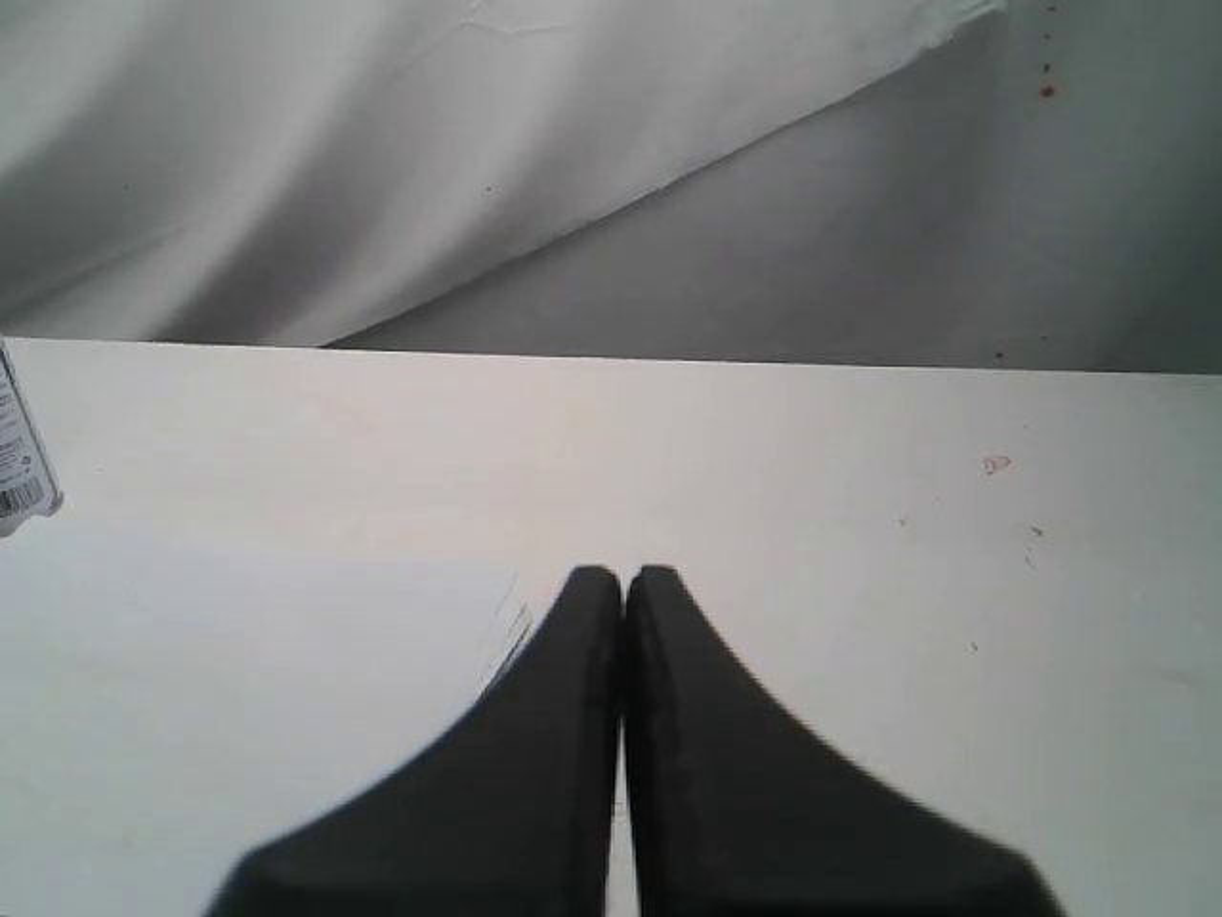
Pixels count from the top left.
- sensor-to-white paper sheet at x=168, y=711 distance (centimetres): 40
